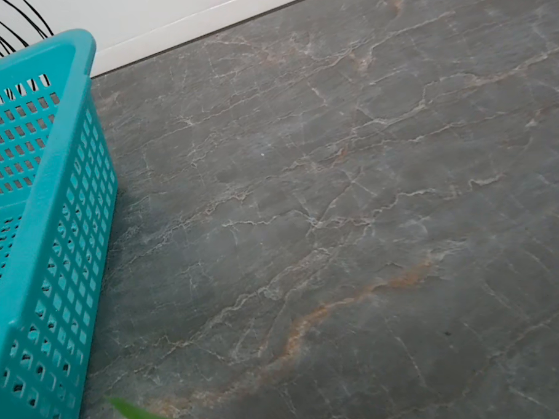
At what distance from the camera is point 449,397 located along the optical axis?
196 mm

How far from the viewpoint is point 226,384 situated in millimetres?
212

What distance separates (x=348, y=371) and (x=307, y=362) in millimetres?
19

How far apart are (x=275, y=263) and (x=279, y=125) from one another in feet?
0.354

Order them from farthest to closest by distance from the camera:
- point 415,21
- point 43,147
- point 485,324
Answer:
point 415,21
point 43,147
point 485,324

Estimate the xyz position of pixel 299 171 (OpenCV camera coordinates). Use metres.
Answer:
(0.010, -0.023, 0.281)

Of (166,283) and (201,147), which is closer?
(166,283)

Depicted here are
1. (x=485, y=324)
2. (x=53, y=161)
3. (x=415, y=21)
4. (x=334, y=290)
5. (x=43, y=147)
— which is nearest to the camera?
(x=53, y=161)

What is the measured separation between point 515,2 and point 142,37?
33.0 cm

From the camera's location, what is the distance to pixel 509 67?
0.962 feet

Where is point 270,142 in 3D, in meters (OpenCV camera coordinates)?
(-0.009, -0.045, 0.301)

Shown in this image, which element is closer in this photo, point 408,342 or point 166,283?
point 408,342

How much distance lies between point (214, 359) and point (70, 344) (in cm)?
7.7

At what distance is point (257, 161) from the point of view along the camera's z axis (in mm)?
294

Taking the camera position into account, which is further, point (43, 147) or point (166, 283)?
point (43, 147)

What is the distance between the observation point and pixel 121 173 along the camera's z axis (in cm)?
32.0

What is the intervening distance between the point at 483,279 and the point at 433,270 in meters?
0.020

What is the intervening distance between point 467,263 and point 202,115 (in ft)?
0.690

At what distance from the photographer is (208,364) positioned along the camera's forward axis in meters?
0.219

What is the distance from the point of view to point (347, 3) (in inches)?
14.68

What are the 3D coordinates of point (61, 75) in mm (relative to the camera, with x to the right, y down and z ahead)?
(-152, -88, 260)

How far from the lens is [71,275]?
0.202 meters

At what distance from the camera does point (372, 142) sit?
28.2 centimetres
